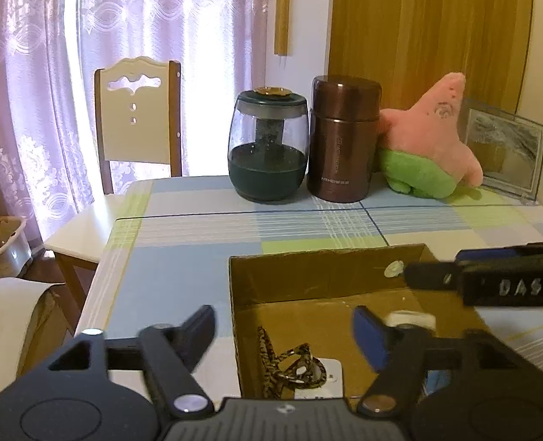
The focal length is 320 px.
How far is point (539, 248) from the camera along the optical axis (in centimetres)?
17.1

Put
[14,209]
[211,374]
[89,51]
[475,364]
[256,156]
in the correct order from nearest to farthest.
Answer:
[475,364] < [211,374] < [256,156] < [89,51] < [14,209]

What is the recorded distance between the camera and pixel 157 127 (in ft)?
3.360

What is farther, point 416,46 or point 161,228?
point 416,46

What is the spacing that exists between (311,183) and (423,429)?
49.3 centimetres

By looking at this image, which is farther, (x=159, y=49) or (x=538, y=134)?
(x=159, y=49)

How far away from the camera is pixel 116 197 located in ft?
3.836

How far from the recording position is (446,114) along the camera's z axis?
0.491m

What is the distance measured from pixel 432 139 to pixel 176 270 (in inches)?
16.93

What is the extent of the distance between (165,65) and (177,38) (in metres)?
0.314

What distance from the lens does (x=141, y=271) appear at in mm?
355

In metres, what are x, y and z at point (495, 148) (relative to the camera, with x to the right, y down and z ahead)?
(0.463, -0.156, 0.542)

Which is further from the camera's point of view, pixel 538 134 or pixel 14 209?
pixel 14 209

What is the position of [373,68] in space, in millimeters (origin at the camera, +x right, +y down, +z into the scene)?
(175, -268, 502)

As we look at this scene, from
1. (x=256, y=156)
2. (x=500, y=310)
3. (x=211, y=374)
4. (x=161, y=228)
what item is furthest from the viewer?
(x=256, y=156)

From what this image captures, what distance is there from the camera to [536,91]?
1.657 ft

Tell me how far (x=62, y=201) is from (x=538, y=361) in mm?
1750

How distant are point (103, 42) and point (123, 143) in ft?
1.540

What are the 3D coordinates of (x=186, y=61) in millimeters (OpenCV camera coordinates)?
(-355, -658, 1190)

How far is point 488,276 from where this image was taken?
0.395ft

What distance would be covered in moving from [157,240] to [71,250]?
689mm

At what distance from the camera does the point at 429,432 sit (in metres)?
0.045

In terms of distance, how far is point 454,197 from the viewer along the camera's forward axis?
533 mm
